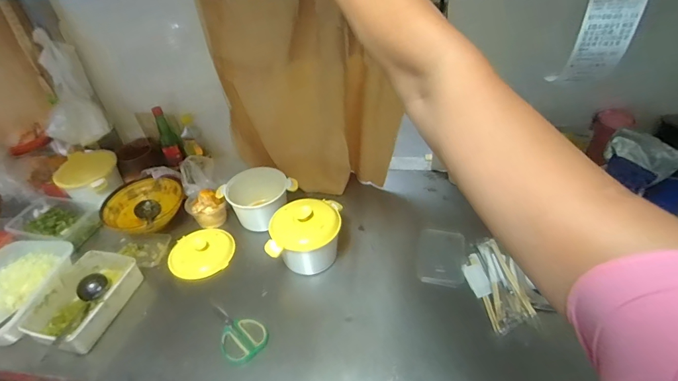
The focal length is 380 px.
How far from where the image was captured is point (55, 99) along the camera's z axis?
1.218m

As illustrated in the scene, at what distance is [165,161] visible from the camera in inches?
54.52

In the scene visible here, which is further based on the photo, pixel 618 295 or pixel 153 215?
pixel 153 215

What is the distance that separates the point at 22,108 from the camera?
1409 mm

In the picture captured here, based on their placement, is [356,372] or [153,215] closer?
[356,372]

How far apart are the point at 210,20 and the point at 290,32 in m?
0.213

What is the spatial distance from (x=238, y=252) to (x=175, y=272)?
17.4cm

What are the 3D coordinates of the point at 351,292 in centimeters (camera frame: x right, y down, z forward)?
(3.1, 25.9, 97.6)

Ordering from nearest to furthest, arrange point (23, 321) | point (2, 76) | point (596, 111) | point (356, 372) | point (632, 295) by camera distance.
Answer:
point (632, 295) → point (356, 372) → point (23, 321) → point (596, 111) → point (2, 76)

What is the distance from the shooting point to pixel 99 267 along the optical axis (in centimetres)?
104.6

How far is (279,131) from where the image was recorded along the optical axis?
1.207 meters

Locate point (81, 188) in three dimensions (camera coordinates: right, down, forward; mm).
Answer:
(-803, -7, 1198)

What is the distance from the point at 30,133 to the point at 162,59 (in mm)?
696

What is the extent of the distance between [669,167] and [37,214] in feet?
6.331

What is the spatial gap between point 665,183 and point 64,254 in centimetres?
173.8

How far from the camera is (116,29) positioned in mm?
1204

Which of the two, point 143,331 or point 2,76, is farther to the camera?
point 2,76

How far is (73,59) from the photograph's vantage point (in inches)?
47.70

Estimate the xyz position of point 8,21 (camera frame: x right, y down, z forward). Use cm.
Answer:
(-93.6, -47.9, 108.9)

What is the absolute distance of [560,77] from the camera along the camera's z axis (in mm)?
505

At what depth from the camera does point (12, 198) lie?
1.272 meters

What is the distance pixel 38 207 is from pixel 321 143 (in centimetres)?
95.3

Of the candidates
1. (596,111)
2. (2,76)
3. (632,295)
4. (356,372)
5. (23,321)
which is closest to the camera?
(632,295)
